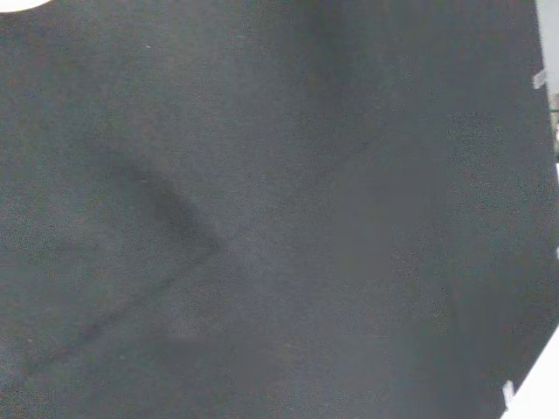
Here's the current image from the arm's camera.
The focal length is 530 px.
What is the direct line distance between pixel (362, 166) and pixel (361, 120)? Use mm. Answer: approx 42mm
I want to know how far pixel (504, 197) is from the camera. Use mm. Answer: 689mm.
Estimate the true distance between pixel (464, 377) and pixel (53, 378). Use mm. Answer: Just about 509mm.
